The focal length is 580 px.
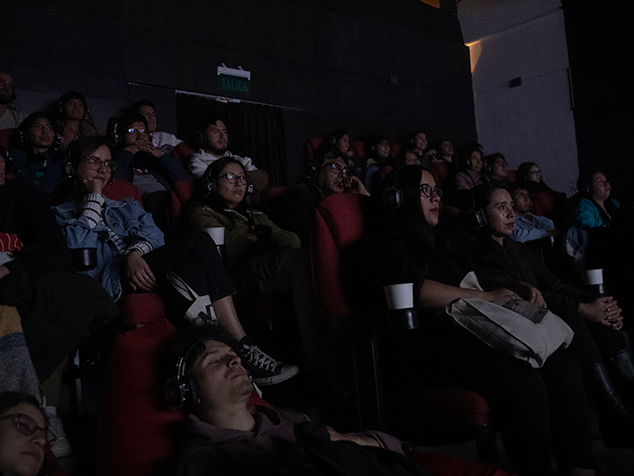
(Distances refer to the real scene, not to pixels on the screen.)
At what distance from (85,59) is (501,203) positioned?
3.63 meters

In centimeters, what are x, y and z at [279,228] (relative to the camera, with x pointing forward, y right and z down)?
(302, -20, -5)

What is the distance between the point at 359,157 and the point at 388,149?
0.30 m

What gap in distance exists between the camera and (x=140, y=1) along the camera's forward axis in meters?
5.04

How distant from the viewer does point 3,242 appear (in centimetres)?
199

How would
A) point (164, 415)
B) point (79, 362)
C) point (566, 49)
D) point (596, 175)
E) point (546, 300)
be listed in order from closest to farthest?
point (164, 415), point (79, 362), point (546, 300), point (596, 175), point (566, 49)

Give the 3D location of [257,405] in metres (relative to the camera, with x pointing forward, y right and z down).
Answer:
(1.65, -0.17, 0.47)

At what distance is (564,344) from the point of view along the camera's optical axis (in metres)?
1.77

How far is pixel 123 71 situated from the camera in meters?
4.87

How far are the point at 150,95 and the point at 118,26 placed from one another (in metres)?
0.62

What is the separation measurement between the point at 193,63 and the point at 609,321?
4.24 meters

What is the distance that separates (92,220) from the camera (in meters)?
2.33

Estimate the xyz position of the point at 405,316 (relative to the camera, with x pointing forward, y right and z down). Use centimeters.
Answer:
(163, 25, 22)

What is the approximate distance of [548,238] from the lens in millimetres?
3858

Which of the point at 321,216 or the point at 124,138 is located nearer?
the point at 321,216

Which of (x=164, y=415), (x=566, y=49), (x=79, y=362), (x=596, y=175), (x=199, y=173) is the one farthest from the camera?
(x=566, y=49)

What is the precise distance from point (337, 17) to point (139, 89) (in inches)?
108

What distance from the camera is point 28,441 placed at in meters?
1.29

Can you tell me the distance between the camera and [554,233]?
415 cm

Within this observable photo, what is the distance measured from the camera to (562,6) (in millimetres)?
7043

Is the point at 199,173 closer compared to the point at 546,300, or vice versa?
the point at 546,300

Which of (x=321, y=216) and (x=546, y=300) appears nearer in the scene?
(x=321, y=216)

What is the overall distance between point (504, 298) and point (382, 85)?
5.43 m
